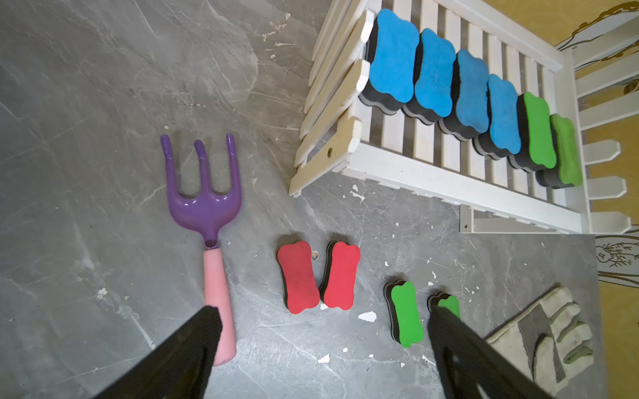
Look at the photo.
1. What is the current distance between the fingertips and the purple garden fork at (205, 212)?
The gap between the jaw tips and the purple garden fork at (205, 212) is about 19 centimetres.
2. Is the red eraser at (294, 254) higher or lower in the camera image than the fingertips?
In the camera image, the red eraser at (294, 254) appears higher than the fingertips.
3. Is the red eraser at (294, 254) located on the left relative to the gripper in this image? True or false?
true
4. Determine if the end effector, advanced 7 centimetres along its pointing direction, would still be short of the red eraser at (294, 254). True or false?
true
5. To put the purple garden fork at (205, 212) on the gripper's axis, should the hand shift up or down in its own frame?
For pointing at the purple garden fork at (205, 212), the required vertical shift in gripper coordinates is down.
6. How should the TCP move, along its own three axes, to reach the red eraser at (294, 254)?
The TCP reaches the red eraser at (294, 254) after a tool-frame translation of 3 centimetres to the left, 8 centimetres down and 13 centimetres forward.
